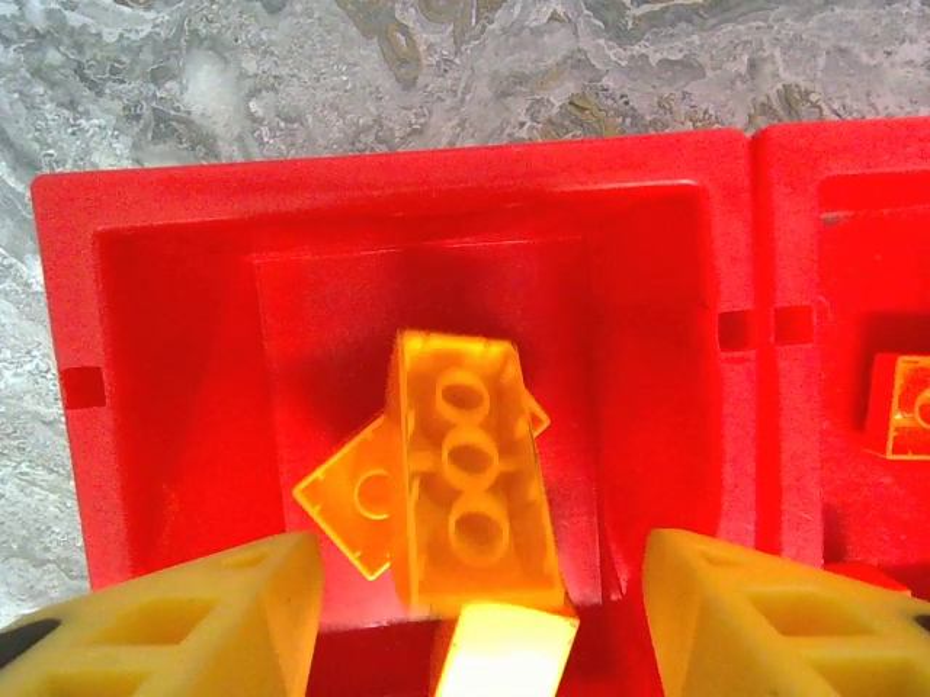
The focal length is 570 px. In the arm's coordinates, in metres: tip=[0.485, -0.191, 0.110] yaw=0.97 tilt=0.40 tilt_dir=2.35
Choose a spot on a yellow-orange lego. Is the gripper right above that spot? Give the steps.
Yellow-orange lego: pixel (470, 507)
Going straight down, the gripper lands at: (469, 507)
Error right in the image ≈ 0.000 m
Error up in the image ≈ 0.000 m
Image right, in the arm's axes = (cos(yaw), sin(yaw)) = (cos(0.97), sin(0.97)) = (0.565, 0.825)
Image up, in the arm's axes = (-sin(yaw), cos(yaw)) = (-0.825, 0.565)
Move = error right × image right + error up × image up = 0.000 × (0.565, 0.825) + 0.000 × (-0.825, 0.565) = (0.000, 0.000) m
Goal = tip + move = (0.485, -0.191) + (0.000, 0.000) = (0.485, -0.191) m
Length of the move = √(0.000² + 0.000²) = 0.000 m
Lined up (within 0.02 m)? 0.000 < 0.02, so yes
